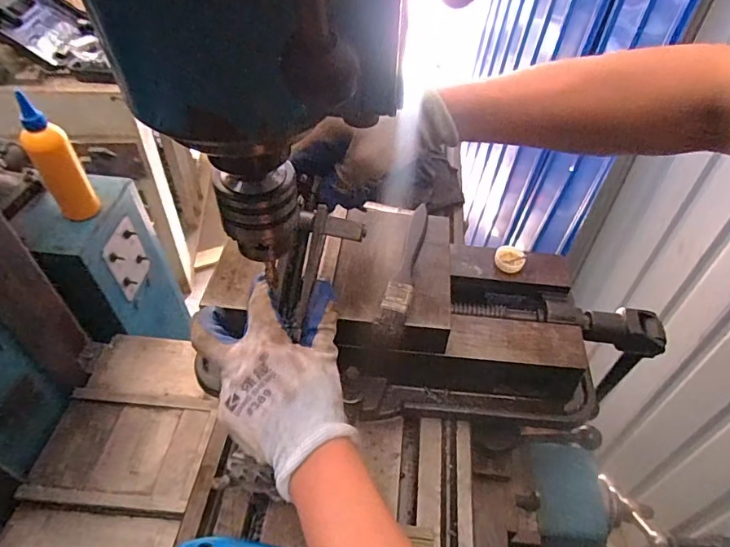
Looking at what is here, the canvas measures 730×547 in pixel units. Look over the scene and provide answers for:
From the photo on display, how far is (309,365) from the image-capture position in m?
0.378

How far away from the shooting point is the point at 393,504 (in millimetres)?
436

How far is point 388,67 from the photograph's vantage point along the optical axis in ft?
0.697

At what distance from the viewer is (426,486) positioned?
1.461 ft

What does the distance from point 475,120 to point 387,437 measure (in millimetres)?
303

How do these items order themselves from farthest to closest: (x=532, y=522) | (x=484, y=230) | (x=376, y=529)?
(x=484, y=230) > (x=532, y=522) > (x=376, y=529)

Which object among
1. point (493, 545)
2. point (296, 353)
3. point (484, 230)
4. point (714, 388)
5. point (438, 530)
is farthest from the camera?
point (484, 230)

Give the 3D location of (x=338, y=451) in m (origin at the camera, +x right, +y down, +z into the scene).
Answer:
(-0.019, 0.131, 0.364)

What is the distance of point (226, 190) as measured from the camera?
298mm

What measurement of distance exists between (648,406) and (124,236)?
1.062 metres

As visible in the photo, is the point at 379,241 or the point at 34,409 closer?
the point at 379,241

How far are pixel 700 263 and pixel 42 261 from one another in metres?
1.095

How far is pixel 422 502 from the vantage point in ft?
1.422

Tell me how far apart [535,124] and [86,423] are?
64.9cm

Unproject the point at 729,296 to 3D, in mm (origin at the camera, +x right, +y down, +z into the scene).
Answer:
(661, 42, 834)

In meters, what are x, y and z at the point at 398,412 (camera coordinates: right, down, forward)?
(0.034, 0.138, 0.485)

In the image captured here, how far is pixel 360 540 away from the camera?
321mm

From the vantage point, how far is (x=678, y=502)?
94.2 centimetres

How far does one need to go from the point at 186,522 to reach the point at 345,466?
0.166m

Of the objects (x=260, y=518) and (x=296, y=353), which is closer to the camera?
(x=296, y=353)

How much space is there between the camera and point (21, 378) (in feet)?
1.954

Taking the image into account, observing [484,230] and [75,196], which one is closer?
[75,196]

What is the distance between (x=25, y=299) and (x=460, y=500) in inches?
21.13
